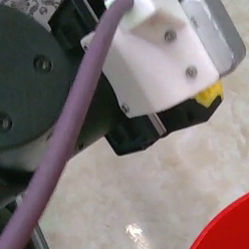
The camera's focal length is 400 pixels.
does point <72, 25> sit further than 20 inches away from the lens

No.

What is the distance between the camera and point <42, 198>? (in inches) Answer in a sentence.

The estimated depth of point <42, 198> from the camera is 4.6 inches.

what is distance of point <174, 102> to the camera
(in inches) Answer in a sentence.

The distance between the lens and point <174, 102> is 8.1 inches.

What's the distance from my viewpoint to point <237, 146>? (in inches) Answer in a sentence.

The range from the camera to point <237, 146> is 21.0 inches.

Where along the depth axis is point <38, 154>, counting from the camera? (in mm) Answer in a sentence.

The camera sees point <38, 154> at a depth of 155 millimeters.

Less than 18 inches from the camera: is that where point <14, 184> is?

Yes.

